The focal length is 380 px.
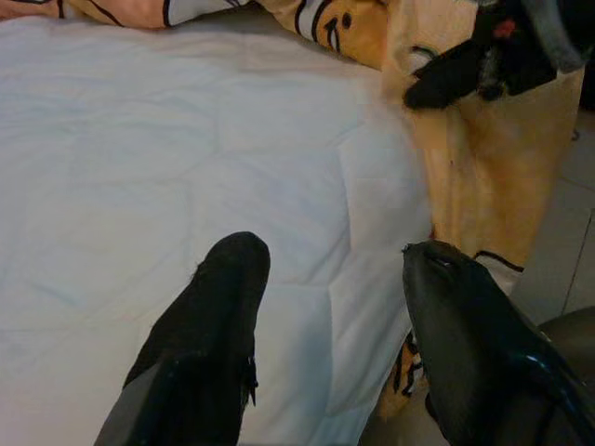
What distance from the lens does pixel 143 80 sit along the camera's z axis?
0.319 m

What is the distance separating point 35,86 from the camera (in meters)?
0.322

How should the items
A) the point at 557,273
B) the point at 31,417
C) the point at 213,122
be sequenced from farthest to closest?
the point at 557,273
the point at 213,122
the point at 31,417

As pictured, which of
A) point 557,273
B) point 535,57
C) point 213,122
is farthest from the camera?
point 557,273

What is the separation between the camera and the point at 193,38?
1.156 feet

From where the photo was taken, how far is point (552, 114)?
11.76 inches

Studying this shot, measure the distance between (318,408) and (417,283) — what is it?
0.150 m

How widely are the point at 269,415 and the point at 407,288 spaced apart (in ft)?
0.434

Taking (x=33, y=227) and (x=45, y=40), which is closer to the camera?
(x=33, y=227)

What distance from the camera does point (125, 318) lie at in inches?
8.00

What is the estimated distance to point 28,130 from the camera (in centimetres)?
29.0

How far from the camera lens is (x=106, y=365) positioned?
7.48 inches

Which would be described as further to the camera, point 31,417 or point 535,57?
point 535,57

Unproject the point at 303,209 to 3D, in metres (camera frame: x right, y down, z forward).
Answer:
(0.002, -0.010, 0.248)

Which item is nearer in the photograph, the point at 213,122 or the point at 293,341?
the point at 293,341

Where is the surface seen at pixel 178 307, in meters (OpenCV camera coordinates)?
(-0.023, 0.015, 0.071)

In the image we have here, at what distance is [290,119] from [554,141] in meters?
0.221

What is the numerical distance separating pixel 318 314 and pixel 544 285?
2.743ft

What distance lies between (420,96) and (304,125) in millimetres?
92

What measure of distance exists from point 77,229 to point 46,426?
111 mm

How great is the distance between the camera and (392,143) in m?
0.282

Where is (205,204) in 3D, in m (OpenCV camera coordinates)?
(-0.061, -0.013, 0.244)

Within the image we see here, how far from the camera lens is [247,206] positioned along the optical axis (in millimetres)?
244
